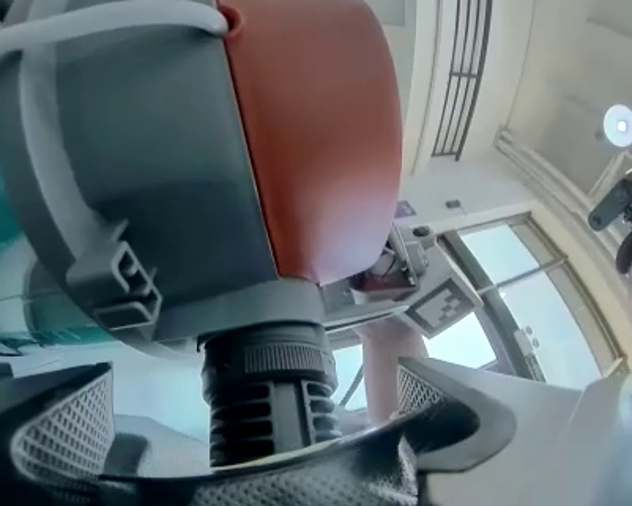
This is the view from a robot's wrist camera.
nearer to lens (the spot at (459, 177) / the spot at (448, 223))	the spot at (448, 223)
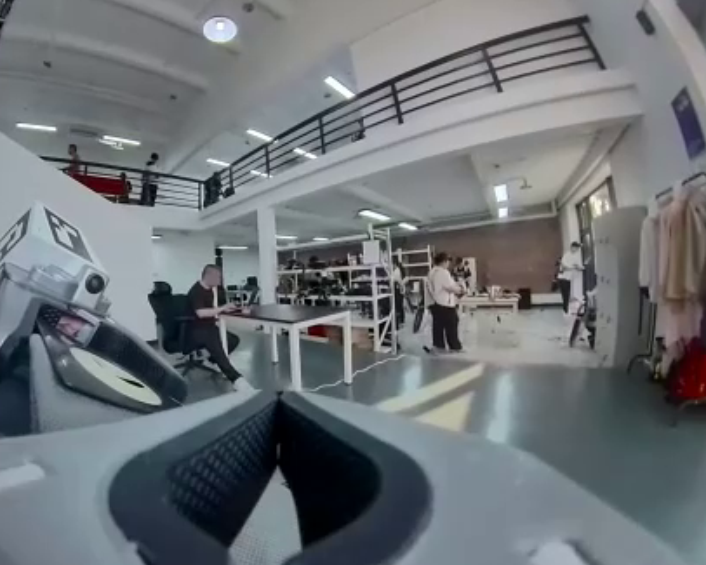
nearer to lens (the spot at (79, 317) / the spot at (284, 181))	the spot at (79, 317)
